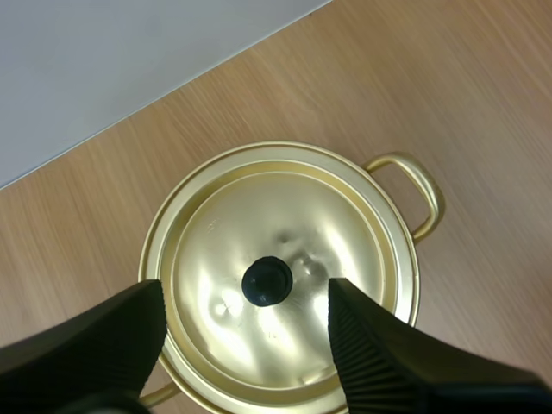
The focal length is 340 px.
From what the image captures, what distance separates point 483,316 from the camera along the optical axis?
0.248 m

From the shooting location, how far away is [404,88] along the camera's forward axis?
0.278m

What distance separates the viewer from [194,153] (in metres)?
0.293

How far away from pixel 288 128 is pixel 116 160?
15.7cm

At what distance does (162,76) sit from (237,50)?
0.230 feet

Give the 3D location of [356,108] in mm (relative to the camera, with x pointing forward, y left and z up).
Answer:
(281, -62, 82)

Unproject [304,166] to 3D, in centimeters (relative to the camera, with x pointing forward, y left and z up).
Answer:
(21.2, -1.4, 2.5)

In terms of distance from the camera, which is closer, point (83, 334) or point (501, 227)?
point (83, 334)

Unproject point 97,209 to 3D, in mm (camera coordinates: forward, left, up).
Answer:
(297, 165, -3)

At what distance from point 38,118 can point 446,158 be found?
0.352 meters

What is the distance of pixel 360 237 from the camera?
0.203 m

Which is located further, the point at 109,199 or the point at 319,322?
the point at 109,199

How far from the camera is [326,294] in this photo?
0.642 ft

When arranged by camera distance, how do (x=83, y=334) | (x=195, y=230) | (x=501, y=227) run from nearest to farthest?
(x=83, y=334) → (x=195, y=230) → (x=501, y=227)

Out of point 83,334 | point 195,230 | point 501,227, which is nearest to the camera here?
point 83,334

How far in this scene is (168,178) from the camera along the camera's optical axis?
293 millimetres

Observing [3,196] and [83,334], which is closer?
[83,334]

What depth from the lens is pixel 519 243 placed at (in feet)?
0.827

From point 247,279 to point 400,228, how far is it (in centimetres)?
9.3

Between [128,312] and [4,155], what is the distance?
0.296m

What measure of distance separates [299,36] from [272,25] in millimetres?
25

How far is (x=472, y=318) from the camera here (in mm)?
249

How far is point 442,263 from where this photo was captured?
0.257m
